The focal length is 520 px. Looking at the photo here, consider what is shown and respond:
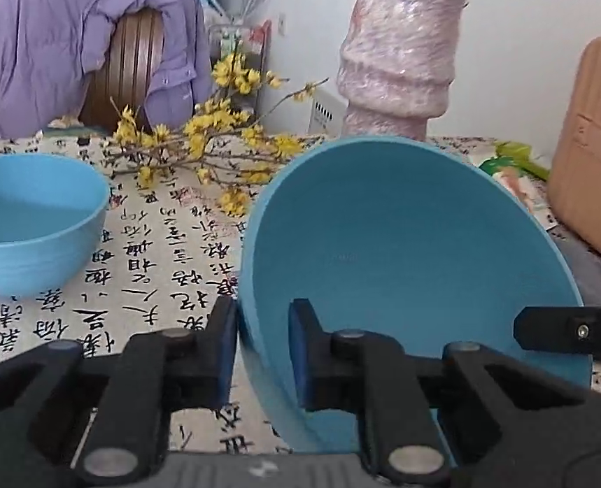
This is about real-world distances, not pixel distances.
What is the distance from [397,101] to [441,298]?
355 millimetres

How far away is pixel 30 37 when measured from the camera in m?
0.94

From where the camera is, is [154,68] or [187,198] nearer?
[187,198]

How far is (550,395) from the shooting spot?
7.9 centimetres

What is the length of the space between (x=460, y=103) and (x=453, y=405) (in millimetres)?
999

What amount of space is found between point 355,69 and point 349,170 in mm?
376

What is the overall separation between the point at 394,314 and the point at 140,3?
100.9 cm

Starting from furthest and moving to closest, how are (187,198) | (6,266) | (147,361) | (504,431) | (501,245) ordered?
(187,198)
(6,266)
(501,245)
(147,361)
(504,431)

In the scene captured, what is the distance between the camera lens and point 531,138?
819 millimetres

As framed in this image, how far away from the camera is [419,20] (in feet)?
1.62

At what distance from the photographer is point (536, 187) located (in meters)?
0.61

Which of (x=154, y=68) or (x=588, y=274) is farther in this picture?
(x=154, y=68)

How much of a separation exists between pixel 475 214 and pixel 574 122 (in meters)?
0.41

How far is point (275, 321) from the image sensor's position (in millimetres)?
188

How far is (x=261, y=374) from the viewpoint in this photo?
0.442ft

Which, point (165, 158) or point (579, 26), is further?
point (579, 26)

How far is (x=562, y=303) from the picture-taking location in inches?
7.91

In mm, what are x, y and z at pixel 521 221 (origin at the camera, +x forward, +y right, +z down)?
(215, 97, -8)

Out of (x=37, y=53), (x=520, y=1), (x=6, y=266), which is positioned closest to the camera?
(x=6, y=266)

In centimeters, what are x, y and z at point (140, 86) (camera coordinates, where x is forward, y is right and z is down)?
(104.5, -34.0, -33.3)

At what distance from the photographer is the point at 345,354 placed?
0.10 metres

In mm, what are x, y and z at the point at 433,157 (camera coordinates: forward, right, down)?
(214, 56, -35)
